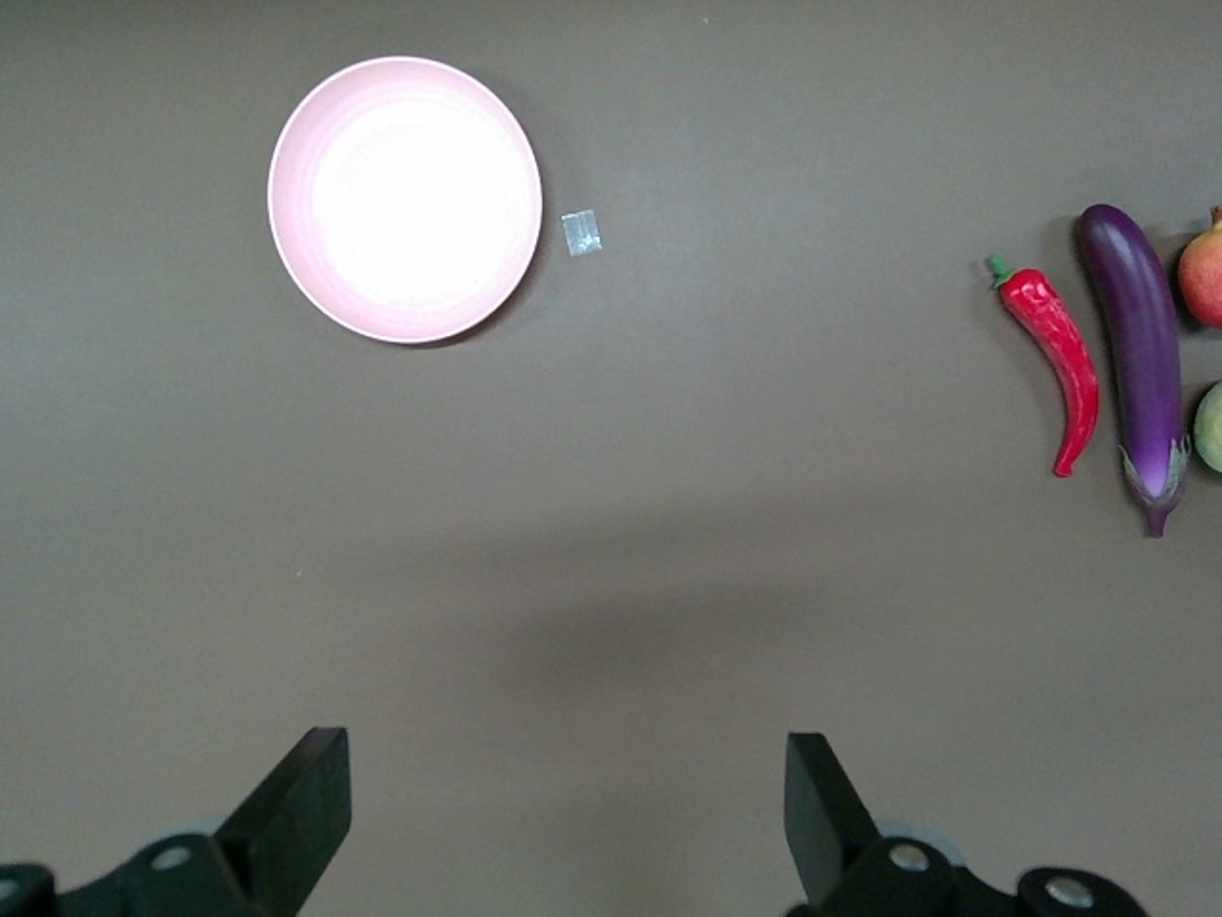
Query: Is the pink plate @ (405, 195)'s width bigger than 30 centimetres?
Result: No
